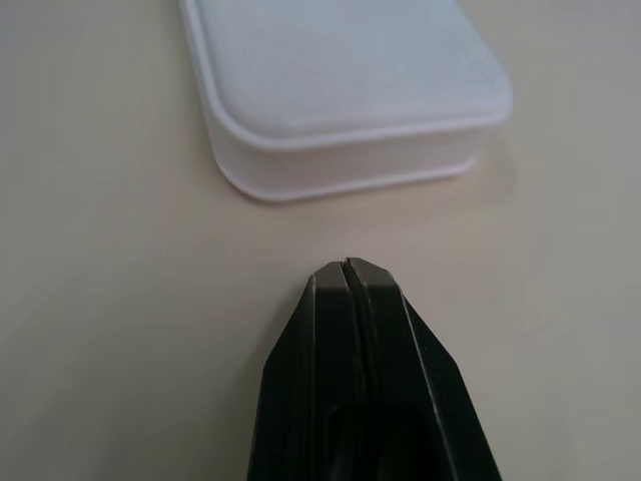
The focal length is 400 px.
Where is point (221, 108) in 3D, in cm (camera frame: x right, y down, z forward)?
(-2.1, -2.9, 8.8)

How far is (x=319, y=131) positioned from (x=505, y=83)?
0.191 feet

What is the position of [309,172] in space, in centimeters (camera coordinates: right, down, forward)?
(-0.1, -1.6, 9.5)

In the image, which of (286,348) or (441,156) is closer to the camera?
(286,348)

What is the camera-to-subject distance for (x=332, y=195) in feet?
0.353

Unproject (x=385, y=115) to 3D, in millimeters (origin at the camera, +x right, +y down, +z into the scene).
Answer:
(16, -29, 92)

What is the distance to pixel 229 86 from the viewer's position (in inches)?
3.44

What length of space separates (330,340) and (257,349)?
0.099 ft

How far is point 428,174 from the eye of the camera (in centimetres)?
11.6

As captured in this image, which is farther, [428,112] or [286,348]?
[428,112]

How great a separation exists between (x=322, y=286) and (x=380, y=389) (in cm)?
2.3

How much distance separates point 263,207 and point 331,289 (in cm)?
4.1

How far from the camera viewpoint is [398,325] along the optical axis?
0.065 metres

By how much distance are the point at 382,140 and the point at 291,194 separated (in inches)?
1.07

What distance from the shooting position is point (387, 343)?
0.062m

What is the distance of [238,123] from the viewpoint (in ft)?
0.284

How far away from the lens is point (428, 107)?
3.76 inches

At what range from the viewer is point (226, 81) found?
0.088m

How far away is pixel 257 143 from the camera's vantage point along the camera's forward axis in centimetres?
8.7

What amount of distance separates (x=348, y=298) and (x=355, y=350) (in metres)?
0.011

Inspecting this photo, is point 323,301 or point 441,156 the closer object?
point 323,301
